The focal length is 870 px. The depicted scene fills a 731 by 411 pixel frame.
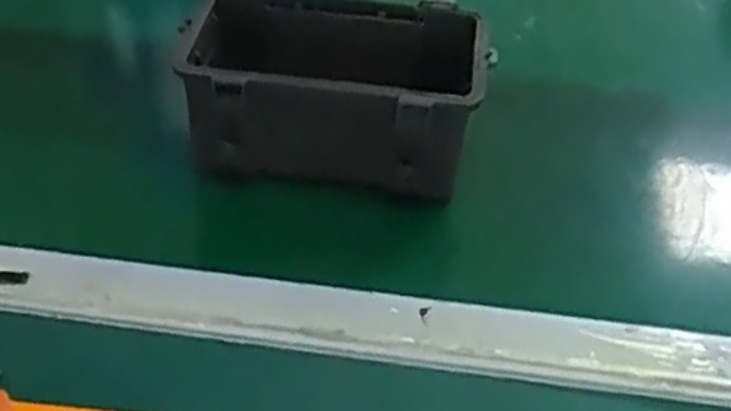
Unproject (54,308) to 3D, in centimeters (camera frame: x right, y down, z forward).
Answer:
(-16.1, 5.3, 44.5)

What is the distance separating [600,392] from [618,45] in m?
0.368

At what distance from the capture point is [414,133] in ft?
1.568

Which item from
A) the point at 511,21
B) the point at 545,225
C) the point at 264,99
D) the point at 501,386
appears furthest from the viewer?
the point at 511,21

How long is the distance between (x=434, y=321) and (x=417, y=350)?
23 mm

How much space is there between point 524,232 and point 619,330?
0.565 feet

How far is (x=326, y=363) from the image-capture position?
1.445 feet

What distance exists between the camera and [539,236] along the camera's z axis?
2.028 ft

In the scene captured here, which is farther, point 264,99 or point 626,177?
point 626,177

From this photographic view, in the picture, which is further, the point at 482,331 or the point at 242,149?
the point at 242,149

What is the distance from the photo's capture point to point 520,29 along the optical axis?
0.674m

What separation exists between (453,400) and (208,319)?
13.0cm

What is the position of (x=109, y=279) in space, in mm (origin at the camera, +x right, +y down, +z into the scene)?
(-136, 39, 459)

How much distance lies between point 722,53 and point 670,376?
1.251ft

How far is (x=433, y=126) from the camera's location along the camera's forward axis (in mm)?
474

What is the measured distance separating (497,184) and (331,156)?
15.0cm

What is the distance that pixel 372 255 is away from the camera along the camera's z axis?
55.0cm

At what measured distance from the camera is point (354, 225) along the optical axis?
1.748 feet

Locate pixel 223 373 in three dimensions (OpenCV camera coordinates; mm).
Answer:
(-73, 87, 448)

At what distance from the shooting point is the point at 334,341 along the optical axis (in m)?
0.444

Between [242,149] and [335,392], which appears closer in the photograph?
[335,392]

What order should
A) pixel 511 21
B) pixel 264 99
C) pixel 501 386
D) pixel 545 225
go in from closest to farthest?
pixel 501 386 → pixel 264 99 → pixel 545 225 → pixel 511 21

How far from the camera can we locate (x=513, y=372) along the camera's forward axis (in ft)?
1.427
